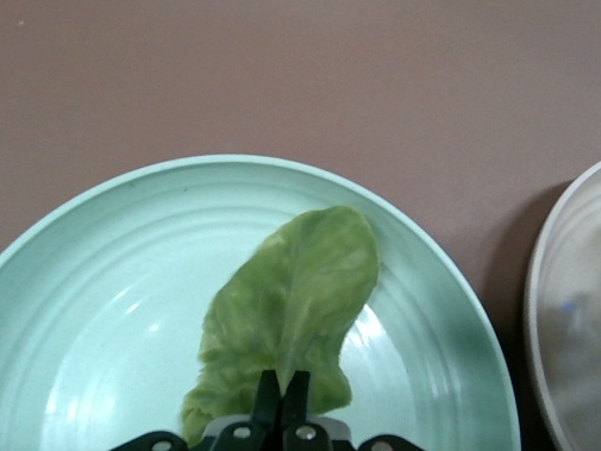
(1) How far from the mint plate at x=86, y=305 is pixel x=423, y=215, in millimetres? No need to be exact. Reply in plain English.
Solution: About 147 millimeters.
(2) how far apart the lettuce at x=287, y=305 and pixel x=13, y=394
Report lengths in millimetres. No need to be exact. Reply in plain English.
Solution: ~97 millimeters
(3) Please tell me the depth of the lettuce at x=287, y=305 as seen from the camera. Report lengths in millimetres. No need to be exact. Reply in plain English.
Solution: Somewhere near 165 millimeters.
